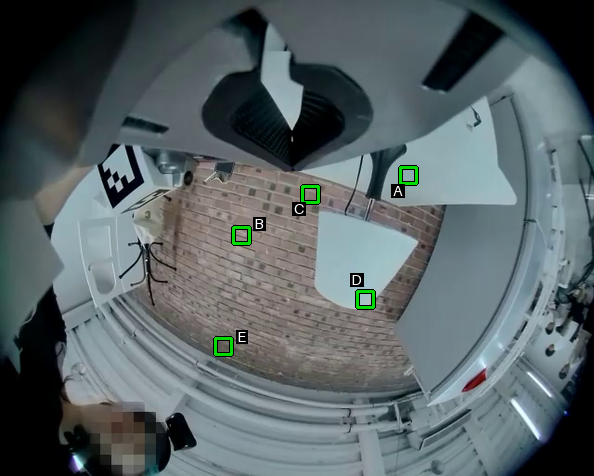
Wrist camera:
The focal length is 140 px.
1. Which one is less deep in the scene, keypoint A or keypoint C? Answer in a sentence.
Looking at keypoint A and keypoint C, what sits nearer the lens is keypoint A.
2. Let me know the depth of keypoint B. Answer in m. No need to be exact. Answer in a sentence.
Seen from the camera, keypoint B lies at a depth of 0.81 metres.
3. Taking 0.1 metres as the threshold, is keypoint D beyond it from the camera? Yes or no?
yes
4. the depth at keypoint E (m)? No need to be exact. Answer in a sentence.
From where the picture was taken, keypoint E is about 1.00 metres away.
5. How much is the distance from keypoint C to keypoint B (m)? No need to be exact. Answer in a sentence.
The straight-line distance between keypoint C and keypoint B is 0.47 metres.
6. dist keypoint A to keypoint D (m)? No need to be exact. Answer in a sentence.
As the crow flies, keypoint A to keypoint D is 0.40 metres.
